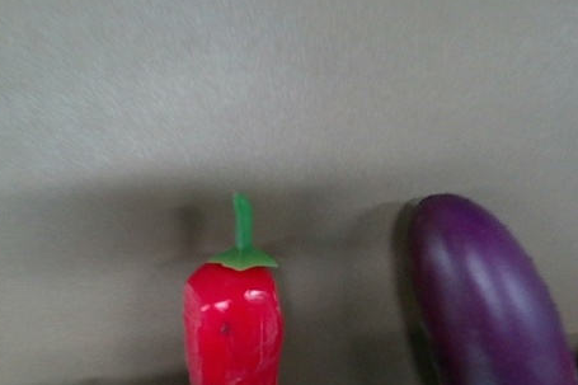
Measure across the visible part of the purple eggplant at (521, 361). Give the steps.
Physical size ≈ 3.9 cm
Edges: (439, 380), (571, 350)
Size in the image = √((571 - 439)² + (380 - 350)²) = 135 px
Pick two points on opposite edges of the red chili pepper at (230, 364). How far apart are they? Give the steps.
Physical size ≈ 2.7 cm
Edges: (188, 365), (279, 364)
Size in the image = √((279 - 188)² + (365 - 364)²) = 91 px
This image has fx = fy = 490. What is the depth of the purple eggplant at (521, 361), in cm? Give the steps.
Depth = focal length × physical size / size in the image = 490 × 3.9 / 135 = 14.2 cm
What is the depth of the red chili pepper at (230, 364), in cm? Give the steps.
Depth = focal length × physical size / size in the image = 490 × 2.7 / 91 = 14.5 cm
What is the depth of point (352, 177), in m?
0.165
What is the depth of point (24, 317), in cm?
16.4
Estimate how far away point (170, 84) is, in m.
0.156
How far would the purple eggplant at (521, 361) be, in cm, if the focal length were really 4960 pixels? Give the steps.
Depth = focal length × physical size / size in the image = 4960 × 3.9 / 135 = 143.3 cm
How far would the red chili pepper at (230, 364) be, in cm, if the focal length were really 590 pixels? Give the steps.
Depth = focal length × physical size / size in the image = 590 × 2.7 / 91 = 17.5 cm
